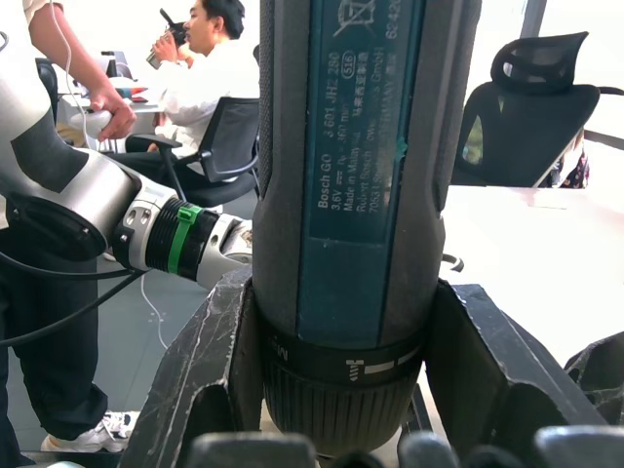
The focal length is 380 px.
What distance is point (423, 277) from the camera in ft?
0.225

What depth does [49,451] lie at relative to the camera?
93.7 cm

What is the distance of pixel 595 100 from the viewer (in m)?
0.917

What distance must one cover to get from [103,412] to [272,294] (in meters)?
1.088

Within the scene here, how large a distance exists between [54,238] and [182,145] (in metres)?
1.108

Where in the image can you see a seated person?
[210, 69]

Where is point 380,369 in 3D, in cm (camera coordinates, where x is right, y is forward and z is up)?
(1.3, 7.3, -2.7)

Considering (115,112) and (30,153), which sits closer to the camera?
(30,153)

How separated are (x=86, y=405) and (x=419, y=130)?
1097 mm

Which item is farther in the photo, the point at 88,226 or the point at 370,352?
the point at 88,226

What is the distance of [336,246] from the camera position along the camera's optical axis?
64mm

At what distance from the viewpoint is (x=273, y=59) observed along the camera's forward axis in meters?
0.061

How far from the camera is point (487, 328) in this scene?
0.063 meters

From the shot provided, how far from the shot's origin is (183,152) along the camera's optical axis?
132.7 centimetres

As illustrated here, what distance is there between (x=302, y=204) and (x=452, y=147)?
27 mm

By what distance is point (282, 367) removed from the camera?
7.6 cm

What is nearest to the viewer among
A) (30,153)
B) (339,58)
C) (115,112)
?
(339,58)

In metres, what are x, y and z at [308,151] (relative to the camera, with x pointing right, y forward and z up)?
(-0.001, 0.061, 0.013)
